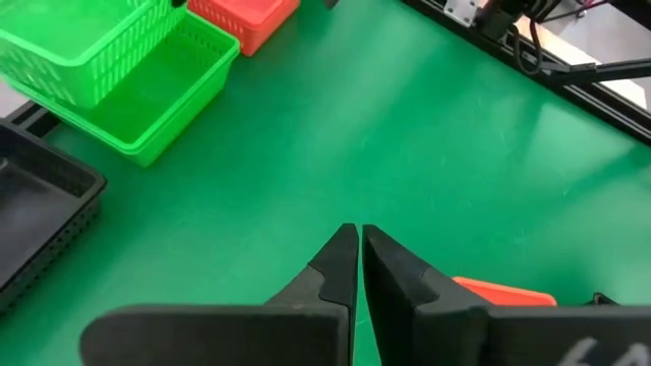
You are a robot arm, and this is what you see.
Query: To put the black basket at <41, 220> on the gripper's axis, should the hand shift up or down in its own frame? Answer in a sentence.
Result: In the gripper frame, the vertical direction toward the black basket at <41, 220> is down.
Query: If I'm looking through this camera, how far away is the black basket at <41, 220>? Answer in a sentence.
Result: The black basket at <41, 220> is at a depth of 26.0 cm.
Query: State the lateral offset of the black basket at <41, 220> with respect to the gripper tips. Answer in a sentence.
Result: Compared with the fingertips, the black basket at <41, 220> sits off to the side by 24.0 cm to the left.
